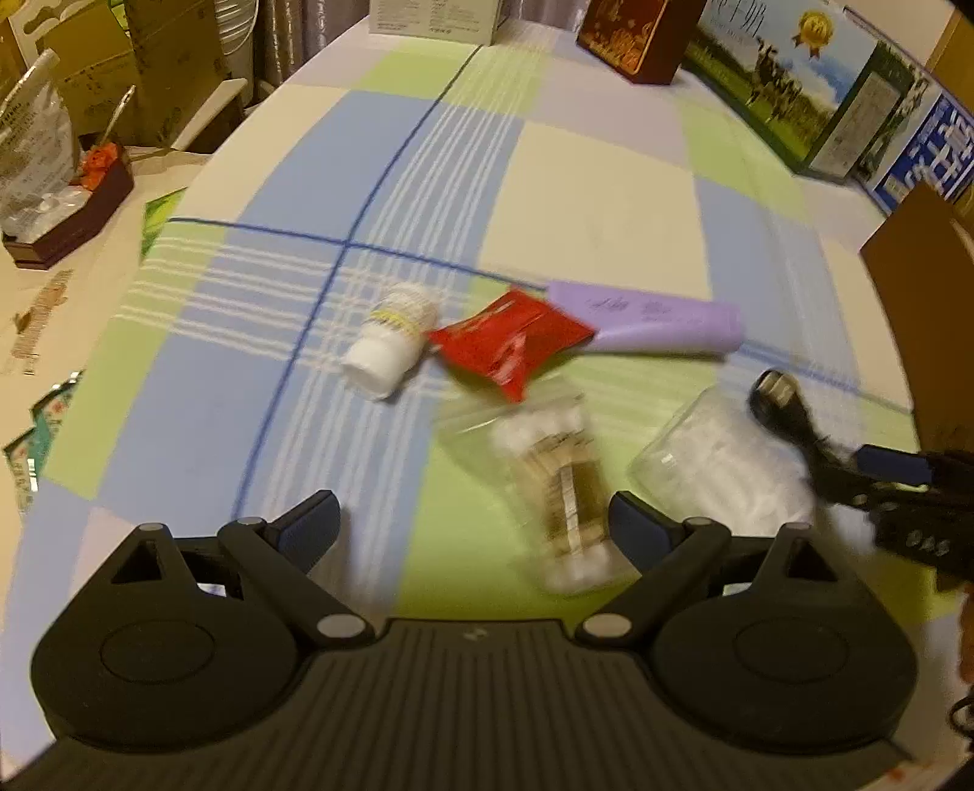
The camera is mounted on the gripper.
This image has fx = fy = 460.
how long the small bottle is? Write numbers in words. two inches
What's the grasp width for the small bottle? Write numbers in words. one inch
